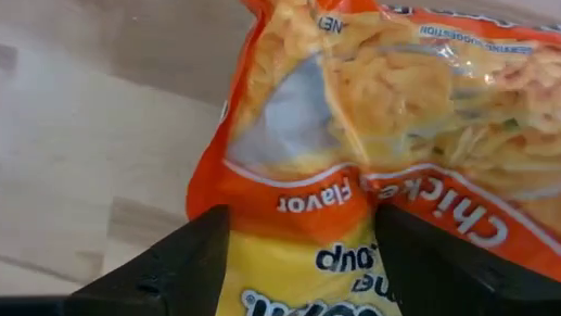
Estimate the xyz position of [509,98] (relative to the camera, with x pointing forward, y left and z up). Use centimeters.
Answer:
(8.7, -5.6, 1.5)

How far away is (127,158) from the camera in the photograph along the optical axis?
13.7 cm

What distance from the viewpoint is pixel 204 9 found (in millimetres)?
123

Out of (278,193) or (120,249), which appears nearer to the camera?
(278,193)

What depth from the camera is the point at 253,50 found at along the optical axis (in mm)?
91

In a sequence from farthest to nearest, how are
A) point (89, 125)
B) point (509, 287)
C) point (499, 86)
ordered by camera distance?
point (89, 125) > point (499, 86) > point (509, 287)

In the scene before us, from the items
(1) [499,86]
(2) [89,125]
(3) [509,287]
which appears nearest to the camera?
(3) [509,287]

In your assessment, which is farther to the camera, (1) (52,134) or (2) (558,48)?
(1) (52,134)

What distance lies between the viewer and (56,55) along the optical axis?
131 mm

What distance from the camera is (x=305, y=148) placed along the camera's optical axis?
0.305 ft

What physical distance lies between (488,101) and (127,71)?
0.386 feet

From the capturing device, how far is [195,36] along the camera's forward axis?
0.125 m

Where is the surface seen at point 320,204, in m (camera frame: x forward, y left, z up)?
(0.096, -0.011, -0.013)

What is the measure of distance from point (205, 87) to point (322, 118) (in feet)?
0.182

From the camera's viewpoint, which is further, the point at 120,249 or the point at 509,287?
the point at 120,249

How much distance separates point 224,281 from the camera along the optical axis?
4.06 inches

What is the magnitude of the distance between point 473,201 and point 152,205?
11.3 cm

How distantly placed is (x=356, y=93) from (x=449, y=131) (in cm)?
2.6

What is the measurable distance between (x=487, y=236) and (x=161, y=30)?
12.3 centimetres

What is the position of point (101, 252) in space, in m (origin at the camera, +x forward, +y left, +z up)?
(0.146, 0.075, -0.040)

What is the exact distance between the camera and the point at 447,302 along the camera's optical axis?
0.238ft

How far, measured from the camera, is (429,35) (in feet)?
0.292

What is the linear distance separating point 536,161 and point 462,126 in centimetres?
2.0
